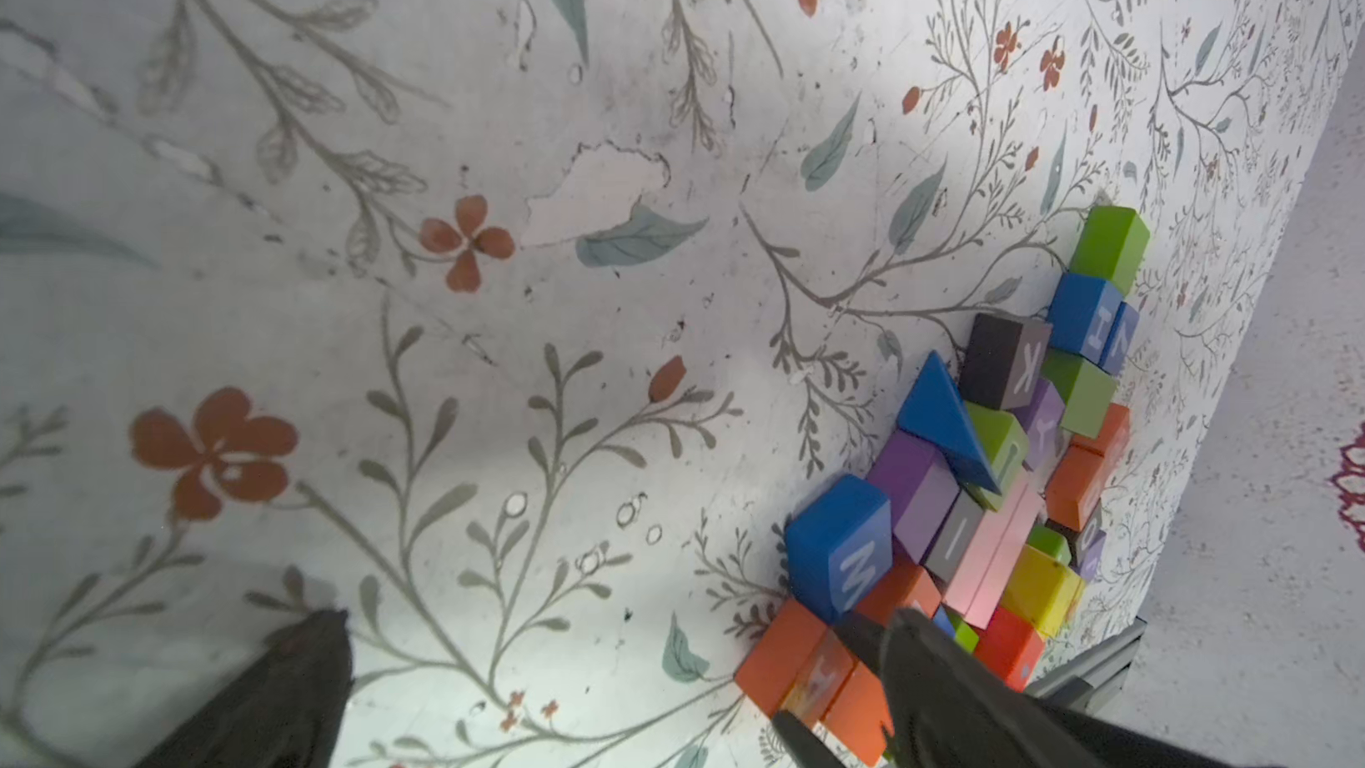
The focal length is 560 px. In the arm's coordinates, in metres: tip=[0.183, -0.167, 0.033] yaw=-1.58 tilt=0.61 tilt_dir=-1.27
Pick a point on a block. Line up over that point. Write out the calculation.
Block: at (817, 680)
Spot straight below the gripper: (557, 532)
Offset right in the picture ≈ 0.075 m
Offset up in the picture ≈ -0.070 m
Picture right, in the arm's axes = (cos(yaw), sin(yaw)) = (cos(-1.58), sin(-1.58)) = (-0.009, -1.000)
Picture up, in the arm's axes = (-sin(yaw), cos(yaw)) = (1.000, -0.009)
Move = offset right × picture right + offset up × picture up = 0.075 × (-0.009, -1.000) + (-0.070) × (1.000, -0.009) = (-0.071, -0.074) m
Target = tip + move = (0.183, -0.167) + (-0.071, -0.074) = (0.112, -0.241) m
Distance to move = √((-0.071)² + (-0.074)²) = 0.103 m
Already lined up (within 0.02 m)? 0.103 ≥ 0.02, so no
